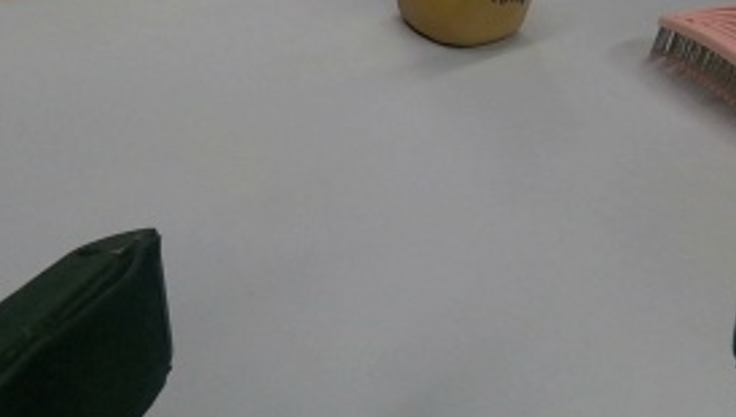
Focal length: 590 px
Q: Estimate depth: the spot at (194, 375).
A: 0.17 m.
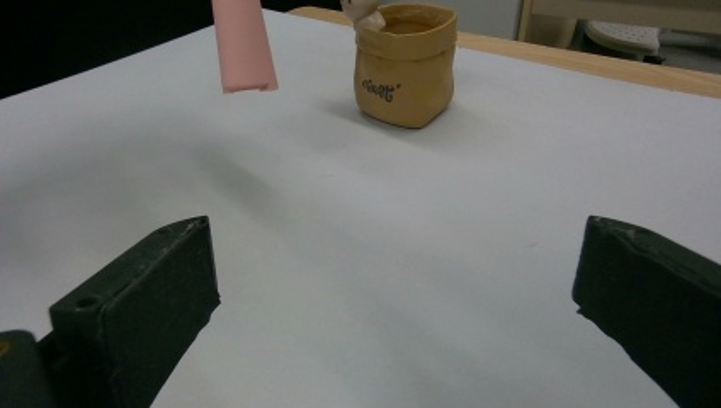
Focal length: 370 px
Q: Estimate depth: the spot at (563, 216).
A: 0.22 m.
